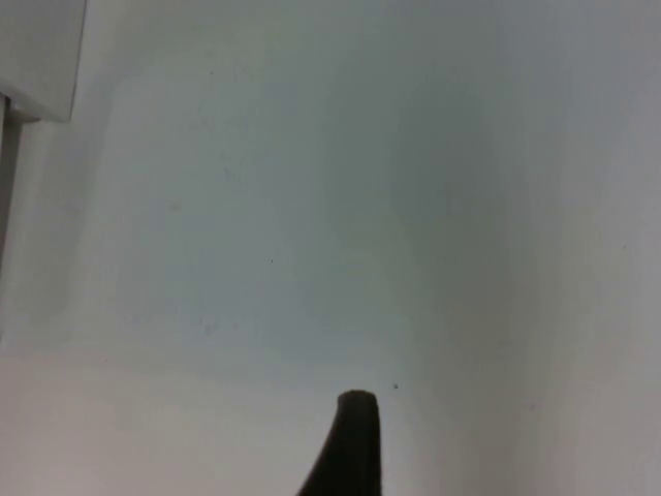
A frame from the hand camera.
Query: Please report the distance between the lens and pixel column 121, row 265.
Result: 38.4 centimeters.
Query: Determine whether pixel column 51, row 413 is located at a distance greater than 23 centimeters from the camera. True or false?
Result: True.
Query: Say the depth of pixel column 195, row 45.
Result: 39.9 centimeters.
Query: What's the z-distance of pixel column 597, row 302 from the camera?
Result: 35.3 centimeters.
Query: Can you tell if pixel column 108, row 460 is more than 50 centimeters away from the camera? True or false?
Result: False.
Query: Is pixel column 354, row 161 nearer than 90 centimeters to the camera or not? True or false?
Result: True.
